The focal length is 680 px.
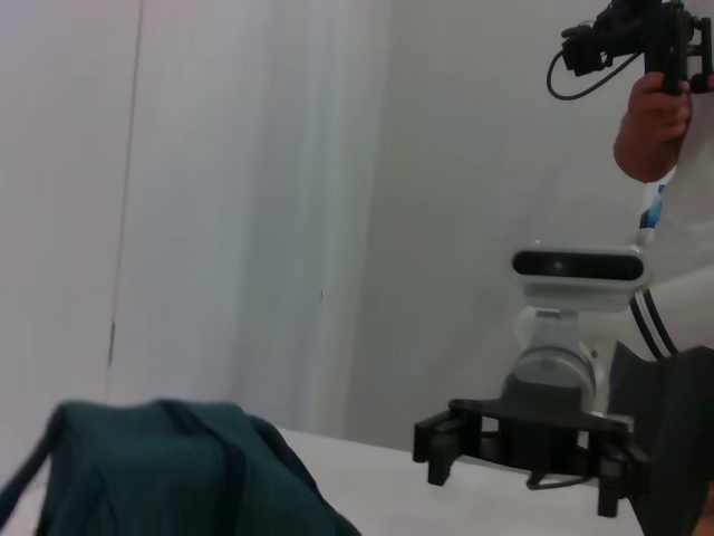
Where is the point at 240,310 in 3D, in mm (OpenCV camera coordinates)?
(-165, 60, 1024)

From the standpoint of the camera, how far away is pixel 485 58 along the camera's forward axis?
1736 millimetres

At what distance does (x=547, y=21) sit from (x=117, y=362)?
1.41 m

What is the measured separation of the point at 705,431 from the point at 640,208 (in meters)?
0.65

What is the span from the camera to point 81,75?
0.62 meters

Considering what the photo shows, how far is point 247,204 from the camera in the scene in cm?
99.6

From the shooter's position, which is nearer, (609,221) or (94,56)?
(94,56)

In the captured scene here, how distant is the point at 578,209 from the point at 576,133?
0.19 m

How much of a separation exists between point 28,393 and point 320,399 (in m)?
0.93

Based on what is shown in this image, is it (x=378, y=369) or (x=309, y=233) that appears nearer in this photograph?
(x=309, y=233)

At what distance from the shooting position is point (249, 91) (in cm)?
95.5

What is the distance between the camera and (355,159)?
1.51 metres

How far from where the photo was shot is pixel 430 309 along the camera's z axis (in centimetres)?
167.9

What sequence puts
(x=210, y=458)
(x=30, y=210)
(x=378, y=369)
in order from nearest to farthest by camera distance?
(x=210, y=458) → (x=30, y=210) → (x=378, y=369)

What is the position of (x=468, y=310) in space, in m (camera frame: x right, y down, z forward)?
(0.292, 0.098, 1.678)

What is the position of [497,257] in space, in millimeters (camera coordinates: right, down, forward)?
(365, -35, 1687)

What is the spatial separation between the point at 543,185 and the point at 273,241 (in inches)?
34.05

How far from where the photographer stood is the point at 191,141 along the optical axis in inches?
32.29

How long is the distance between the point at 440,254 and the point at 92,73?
1.16m

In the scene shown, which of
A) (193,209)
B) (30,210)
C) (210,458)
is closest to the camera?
(210,458)

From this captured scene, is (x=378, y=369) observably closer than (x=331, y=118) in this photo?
No

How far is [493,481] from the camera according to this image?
833mm

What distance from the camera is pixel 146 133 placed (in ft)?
2.39
